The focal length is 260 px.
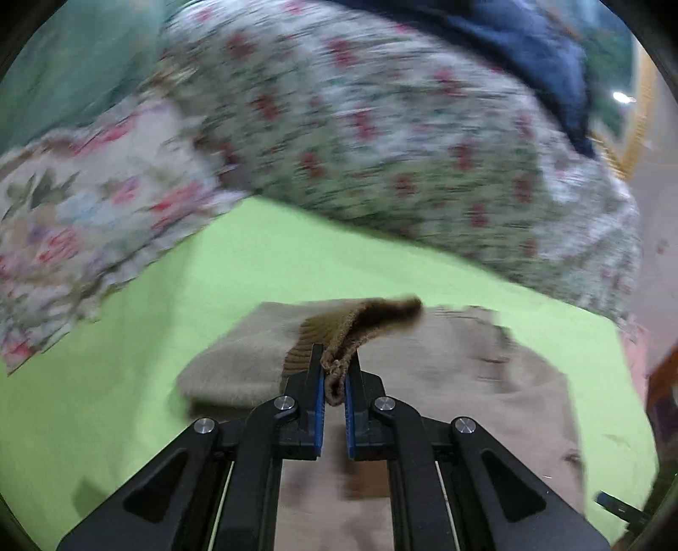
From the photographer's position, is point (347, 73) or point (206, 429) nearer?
point (206, 429)

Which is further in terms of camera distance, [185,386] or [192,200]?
[192,200]

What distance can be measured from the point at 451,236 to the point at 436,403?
0.938 ft

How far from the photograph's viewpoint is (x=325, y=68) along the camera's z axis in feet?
0.837

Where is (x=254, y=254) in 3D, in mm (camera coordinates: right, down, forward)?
(-99, -38, 316)

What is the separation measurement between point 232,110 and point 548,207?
1.824 ft

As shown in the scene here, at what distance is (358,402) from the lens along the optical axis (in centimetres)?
7.8

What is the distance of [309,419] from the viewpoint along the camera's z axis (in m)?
0.071

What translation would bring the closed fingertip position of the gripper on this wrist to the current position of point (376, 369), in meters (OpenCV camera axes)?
(0.045, 0.055, 0.139)

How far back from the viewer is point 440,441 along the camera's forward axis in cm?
6.1

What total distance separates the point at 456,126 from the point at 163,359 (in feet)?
1.486

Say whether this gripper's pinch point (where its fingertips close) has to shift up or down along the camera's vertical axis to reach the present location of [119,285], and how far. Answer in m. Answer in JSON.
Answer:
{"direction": "up", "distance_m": 0.036}

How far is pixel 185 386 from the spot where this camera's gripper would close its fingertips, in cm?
14.9

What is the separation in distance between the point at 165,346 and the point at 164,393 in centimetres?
4.9

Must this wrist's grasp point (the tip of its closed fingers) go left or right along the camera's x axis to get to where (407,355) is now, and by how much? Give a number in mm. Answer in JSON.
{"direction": "right", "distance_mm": 83}

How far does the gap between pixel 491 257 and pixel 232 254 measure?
1.483 feet

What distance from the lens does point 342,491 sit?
175 millimetres

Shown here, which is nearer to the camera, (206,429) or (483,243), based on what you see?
(206,429)

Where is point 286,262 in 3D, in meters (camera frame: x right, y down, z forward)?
(-0.060, -0.028, 0.323)

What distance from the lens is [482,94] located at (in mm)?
254

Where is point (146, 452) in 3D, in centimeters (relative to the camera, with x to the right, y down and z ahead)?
(-16.3, 14.4, 15.0)

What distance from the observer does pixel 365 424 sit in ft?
0.228

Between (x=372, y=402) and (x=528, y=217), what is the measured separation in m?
0.476

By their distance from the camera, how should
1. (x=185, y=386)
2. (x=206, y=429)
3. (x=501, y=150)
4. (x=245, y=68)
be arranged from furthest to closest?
(x=501, y=150)
(x=245, y=68)
(x=185, y=386)
(x=206, y=429)

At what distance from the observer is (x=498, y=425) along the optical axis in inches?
10.11

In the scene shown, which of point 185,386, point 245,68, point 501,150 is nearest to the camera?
point 185,386

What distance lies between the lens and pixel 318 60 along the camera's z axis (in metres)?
0.249
